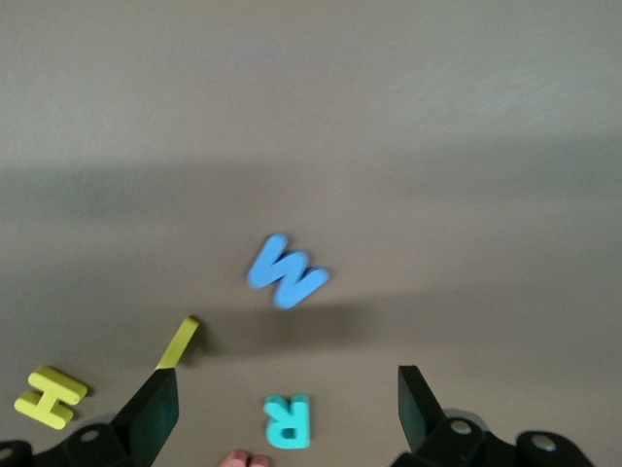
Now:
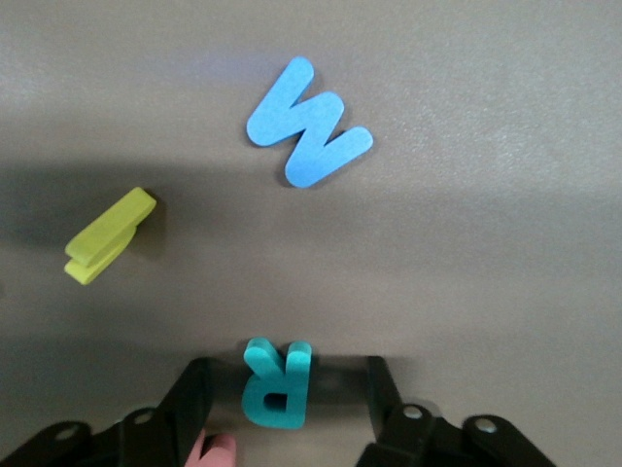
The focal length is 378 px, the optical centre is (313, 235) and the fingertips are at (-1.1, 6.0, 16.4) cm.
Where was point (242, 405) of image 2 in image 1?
[267, 437]
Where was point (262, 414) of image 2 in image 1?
[282, 442]
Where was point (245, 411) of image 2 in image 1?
[270, 440]
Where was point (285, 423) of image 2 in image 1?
[297, 445]
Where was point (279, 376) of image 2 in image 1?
[288, 417]
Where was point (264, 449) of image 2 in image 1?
[286, 461]
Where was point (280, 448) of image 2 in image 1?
[296, 459]
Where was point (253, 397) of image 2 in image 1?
[274, 432]
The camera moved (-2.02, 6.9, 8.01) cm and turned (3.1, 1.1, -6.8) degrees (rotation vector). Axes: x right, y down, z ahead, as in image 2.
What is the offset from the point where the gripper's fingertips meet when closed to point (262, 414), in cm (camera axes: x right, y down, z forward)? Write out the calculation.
In image 1: (282, 442)
Lens distortion: small
Without the rotation = (282, 442) rotated by (-3.1, -1.1, 6.8) degrees = (247, 464)
Shift in y = 464 − 414 = 50 px
Pixels from centre = 464 − 235 = 229 px
Depth = (focal length × move down − pixels from centre × move ahead) ÷ shift = (378 × 6.9 − 229 × 8.01) ÷ 50 = (2608.2 − 1834.29) ÷ 50 = 773.91 ÷ 50 = 15.5 cm
Right of the camera = (x − centre x) × depth ÷ focal length = (262 − 313) × 15.5 ÷ 378 = -2.1 cm
Down from the camera = (y − centre y) × depth ÷ focal length = (414 − 235) × 15.5 ÷ 378 = 7.3 cm
Offset = (right, down, depth) − fingertips = (-2.1, 7.3, 15.5) − (-1.1, 6.0, 16.4) = (-1.0, 1.3, -0.9) cm
Between the fingers? maybe
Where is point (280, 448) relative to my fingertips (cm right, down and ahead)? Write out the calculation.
In image 1: (296, 459)
Lens distortion: small, but the shift is too small to rely on once the turn is undone
Depth ≈ 15.7 cm
Right of the camera = (x − centre x) × depth ÷ focal length = (280 − 313) × 15.7 ÷ 378 = -1.4 cm
Down from the camera = (y − centre y) × depth ÷ focal length = (448 − 235) × 15.7 ÷ 378 = 8.8 cm
Offset = (right, down, depth) − fingertips = (-1.4, 8.8, 15.7) − (-1.1, 6.0, 16.4) = (-0.3, 2.8, -0.7) cm
Between the fingers? no
